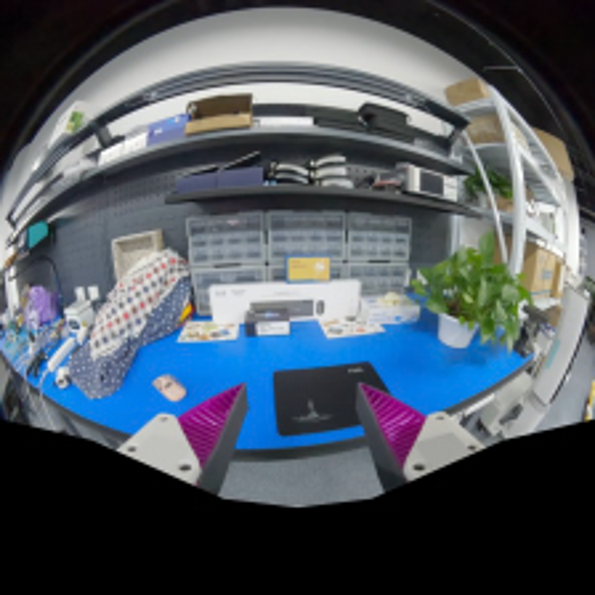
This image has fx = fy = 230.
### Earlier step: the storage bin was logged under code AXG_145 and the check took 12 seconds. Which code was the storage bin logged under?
AXG_145

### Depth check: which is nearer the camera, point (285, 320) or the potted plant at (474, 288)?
Going with the potted plant at (474, 288).

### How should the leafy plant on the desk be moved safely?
Hold it by the pot, upright

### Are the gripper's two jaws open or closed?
Open

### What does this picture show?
A two-jawed gripper faces a blue work surface with a mouse, a black mat, a patterned cloth, a plant and boxes, with loaded shelves behind.

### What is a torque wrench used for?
It tightens a bolt or nut to a set torque.

